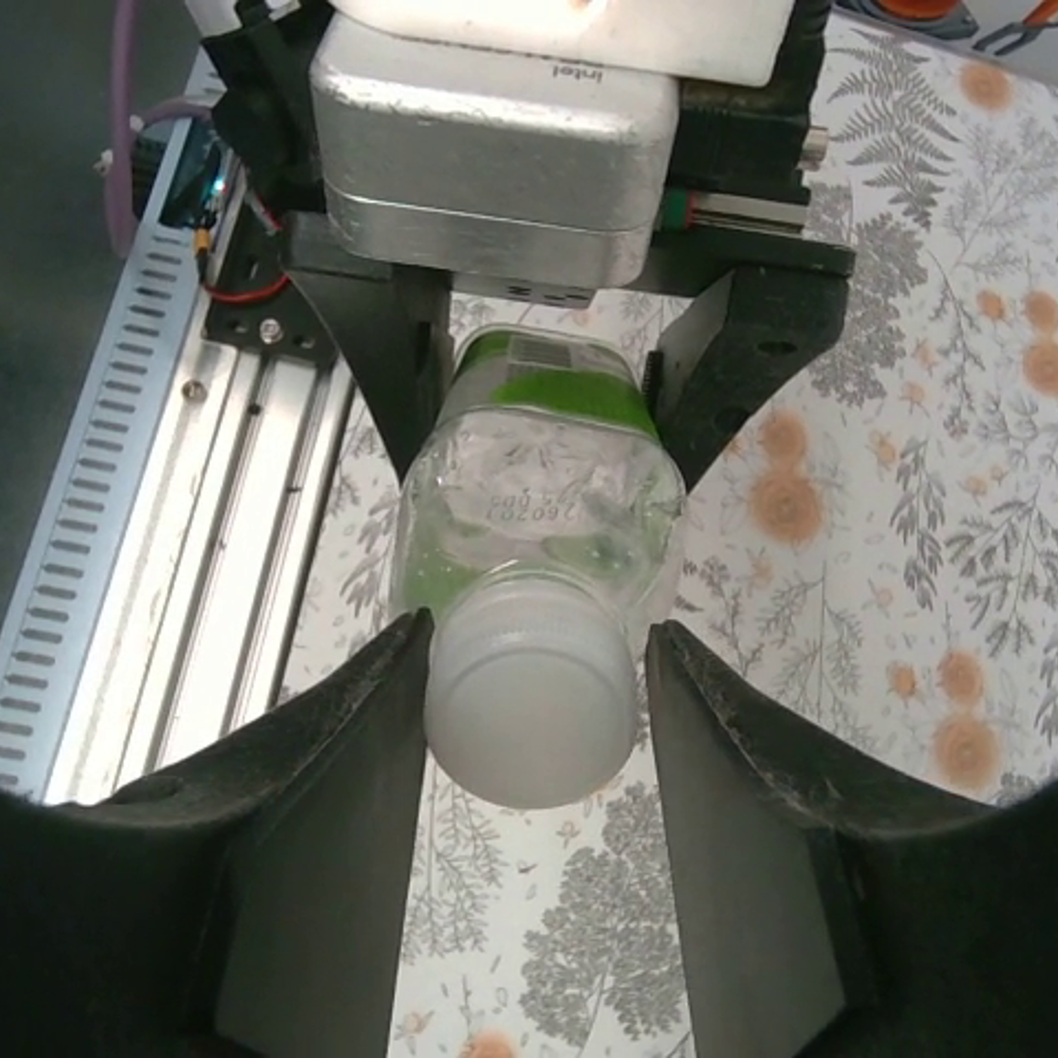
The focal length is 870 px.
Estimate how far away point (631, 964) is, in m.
0.431
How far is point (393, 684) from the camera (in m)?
0.108
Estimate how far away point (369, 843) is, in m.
0.089
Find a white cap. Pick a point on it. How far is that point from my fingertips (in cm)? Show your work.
Where the fingertips would meet: at (538, 637), depth ~ 14.9 cm
White cap: at (532, 688), depth ~ 12.7 cm
Forward = object depth - fingertip depth = 12.7 - 14.9 = -2.2 cm
Right of the fingertips ~ -0.1 cm
Down from the fingertips ~ 0.5 cm
Distance = sqrt(forward**2 + right**2 + down**2) = sqrt((-2.2)**2 + (-0.1)**2 + 0.5**2) = 2.3 cm
